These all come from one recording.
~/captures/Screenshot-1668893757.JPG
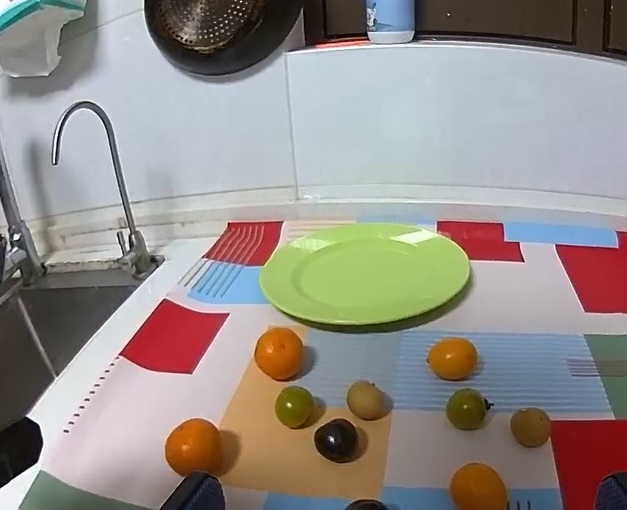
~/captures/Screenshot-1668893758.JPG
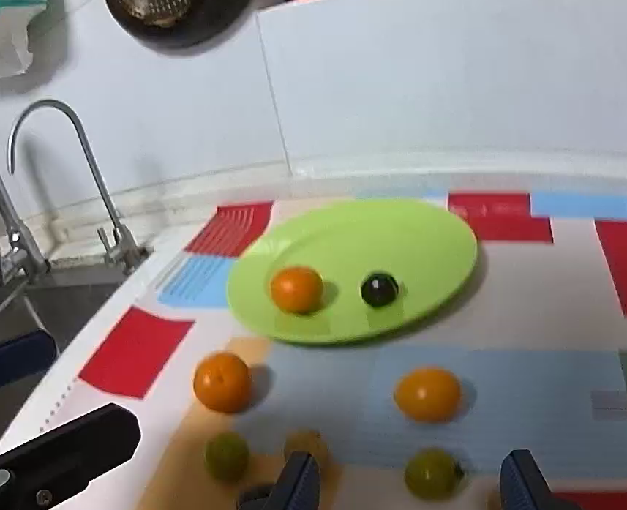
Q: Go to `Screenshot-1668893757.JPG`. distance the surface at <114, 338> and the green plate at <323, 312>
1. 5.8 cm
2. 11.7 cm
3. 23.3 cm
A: 3. 23.3 cm
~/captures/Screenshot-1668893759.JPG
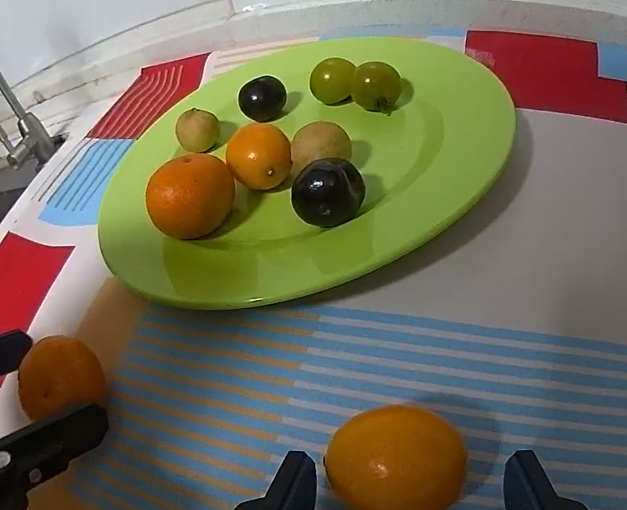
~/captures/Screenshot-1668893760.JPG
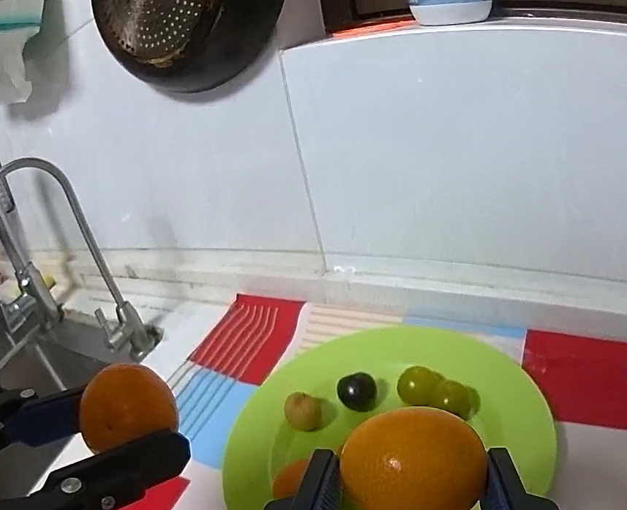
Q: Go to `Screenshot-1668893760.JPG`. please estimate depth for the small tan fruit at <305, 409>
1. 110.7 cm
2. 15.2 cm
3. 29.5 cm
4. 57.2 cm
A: 3. 29.5 cm
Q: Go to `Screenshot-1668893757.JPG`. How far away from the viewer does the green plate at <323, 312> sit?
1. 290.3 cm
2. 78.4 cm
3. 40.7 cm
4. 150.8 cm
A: 3. 40.7 cm
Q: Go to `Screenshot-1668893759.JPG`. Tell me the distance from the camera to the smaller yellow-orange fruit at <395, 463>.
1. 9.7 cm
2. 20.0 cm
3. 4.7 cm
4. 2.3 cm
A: 1. 9.7 cm
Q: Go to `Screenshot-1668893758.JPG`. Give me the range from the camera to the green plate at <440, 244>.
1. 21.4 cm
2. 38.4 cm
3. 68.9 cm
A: 2. 38.4 cm
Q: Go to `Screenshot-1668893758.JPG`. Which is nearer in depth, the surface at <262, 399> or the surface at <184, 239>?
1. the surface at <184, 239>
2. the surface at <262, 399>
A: 2. the surface at <262, 399>
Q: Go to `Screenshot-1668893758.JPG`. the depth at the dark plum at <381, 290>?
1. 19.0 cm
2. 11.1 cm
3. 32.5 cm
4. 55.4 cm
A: 3. 32.5 cm
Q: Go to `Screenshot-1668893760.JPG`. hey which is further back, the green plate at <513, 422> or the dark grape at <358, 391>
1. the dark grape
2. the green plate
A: 1. the dark grape
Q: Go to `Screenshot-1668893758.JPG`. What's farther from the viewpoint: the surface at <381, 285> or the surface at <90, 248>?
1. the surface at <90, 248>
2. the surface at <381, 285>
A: 1. the surface at <90, 248>
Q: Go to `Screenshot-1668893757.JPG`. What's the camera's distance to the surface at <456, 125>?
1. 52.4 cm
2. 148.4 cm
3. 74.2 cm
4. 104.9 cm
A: 1. 52.4 cm
